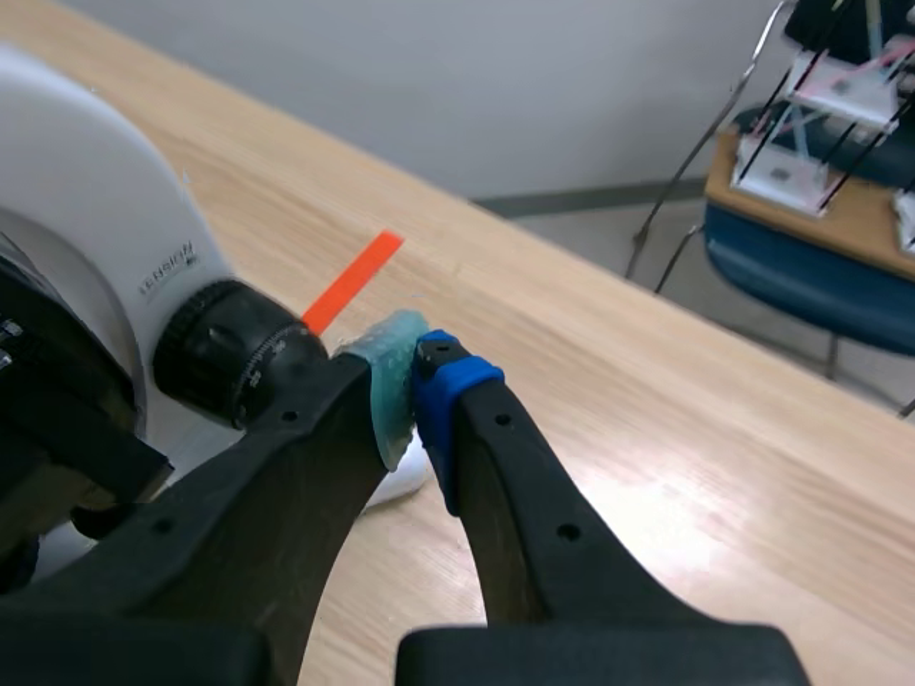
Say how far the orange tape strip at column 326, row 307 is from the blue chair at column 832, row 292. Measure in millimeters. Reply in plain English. 828 millimetres or so.
